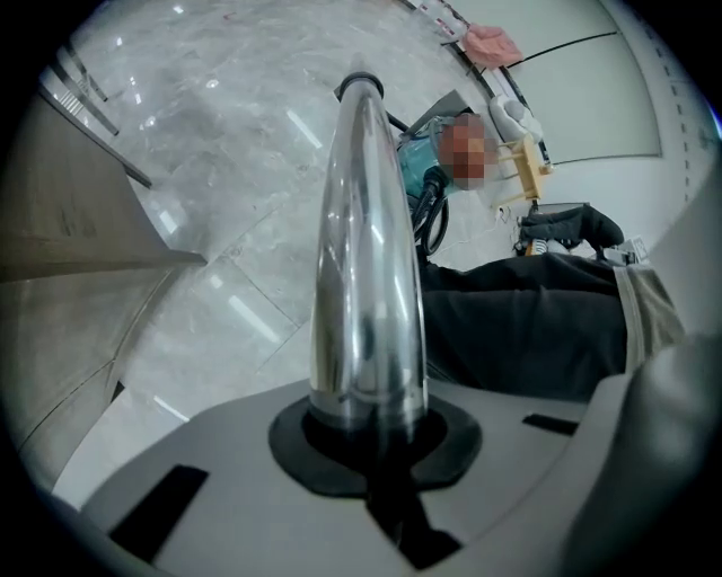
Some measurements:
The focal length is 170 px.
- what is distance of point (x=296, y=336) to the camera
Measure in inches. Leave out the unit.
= 24.5
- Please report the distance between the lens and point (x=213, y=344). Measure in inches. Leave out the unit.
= 18.7
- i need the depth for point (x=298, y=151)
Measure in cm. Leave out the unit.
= 55.6
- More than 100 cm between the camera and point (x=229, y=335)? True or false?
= False
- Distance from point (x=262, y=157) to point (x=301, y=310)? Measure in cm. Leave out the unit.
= 61.8
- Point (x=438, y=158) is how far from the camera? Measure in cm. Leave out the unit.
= 48.1
